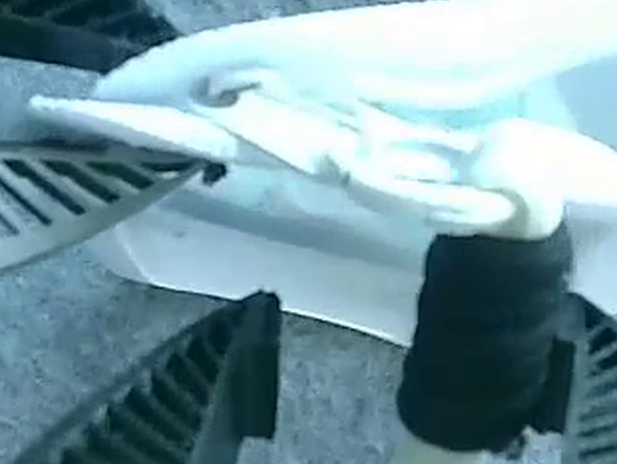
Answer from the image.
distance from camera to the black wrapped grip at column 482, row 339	11.0 centimeters
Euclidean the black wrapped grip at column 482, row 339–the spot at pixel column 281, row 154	3.6 centimeters
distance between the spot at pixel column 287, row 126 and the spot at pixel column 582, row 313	4.7 centimeters
